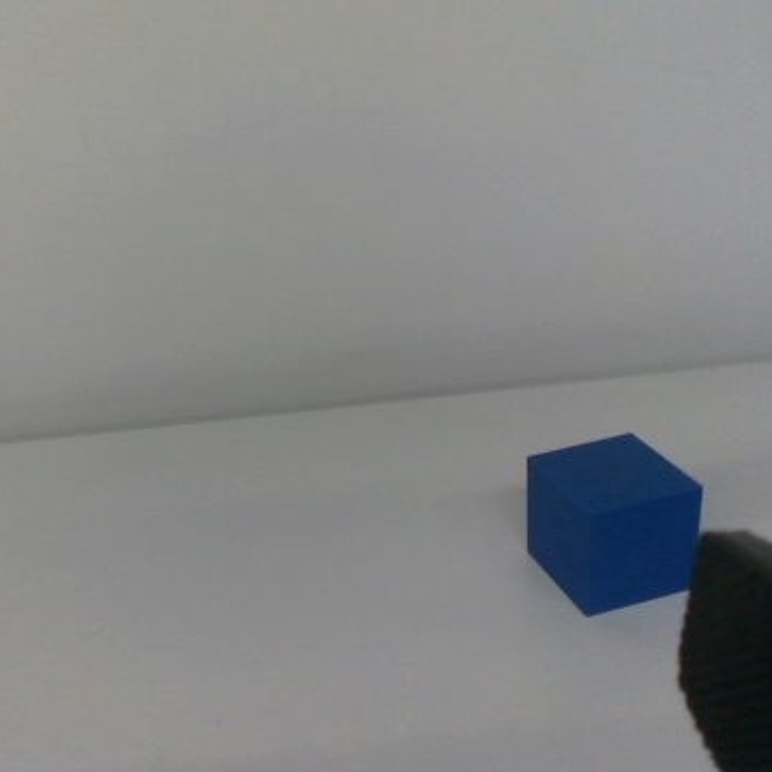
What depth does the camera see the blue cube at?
38.9 cm
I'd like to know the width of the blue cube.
7.6 cm
